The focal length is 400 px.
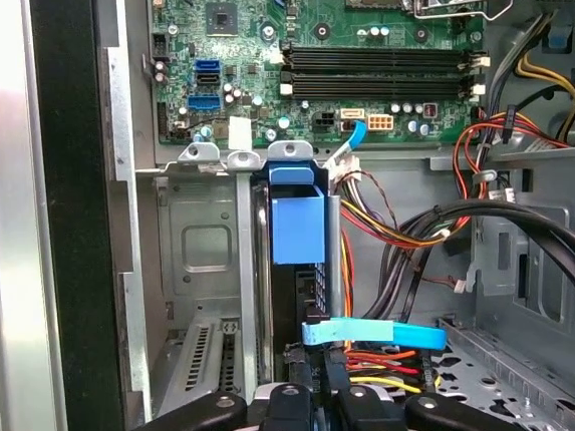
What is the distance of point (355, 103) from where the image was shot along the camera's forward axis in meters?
0.301

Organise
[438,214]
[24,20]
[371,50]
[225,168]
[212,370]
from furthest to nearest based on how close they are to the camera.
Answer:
[371,50], [438,214], [212,370], [225,168], [24,20]

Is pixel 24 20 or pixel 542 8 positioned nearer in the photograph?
pixel 24 20

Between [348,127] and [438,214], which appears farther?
[348,127]

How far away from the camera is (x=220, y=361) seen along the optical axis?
24.0cm

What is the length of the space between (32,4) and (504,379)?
11.72 inches

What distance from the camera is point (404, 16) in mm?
300

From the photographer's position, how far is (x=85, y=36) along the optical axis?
0.127 m

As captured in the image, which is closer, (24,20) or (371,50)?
(24,20)

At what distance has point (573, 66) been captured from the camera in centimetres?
32.9

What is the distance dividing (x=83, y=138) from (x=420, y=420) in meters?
0.132

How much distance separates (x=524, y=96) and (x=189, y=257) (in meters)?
0.305

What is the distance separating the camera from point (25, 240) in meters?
0.132

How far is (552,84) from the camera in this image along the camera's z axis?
0.328 metres

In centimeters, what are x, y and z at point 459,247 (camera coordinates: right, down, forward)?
(14.6, 2.7, 33.6)

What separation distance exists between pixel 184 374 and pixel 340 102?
0.215m

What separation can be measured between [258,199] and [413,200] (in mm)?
199

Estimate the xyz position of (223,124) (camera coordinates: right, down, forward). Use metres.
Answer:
(-0.047, -0.066, 0.290)

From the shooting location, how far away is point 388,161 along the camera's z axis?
1.051 ft

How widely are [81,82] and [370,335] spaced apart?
0.137 metres

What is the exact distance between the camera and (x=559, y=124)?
0.332 metres

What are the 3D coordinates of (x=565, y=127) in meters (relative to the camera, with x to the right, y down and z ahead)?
(0.207, -0.065, 0.291)

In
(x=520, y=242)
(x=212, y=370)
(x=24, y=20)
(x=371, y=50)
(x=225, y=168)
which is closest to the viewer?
(x=24, y=20)
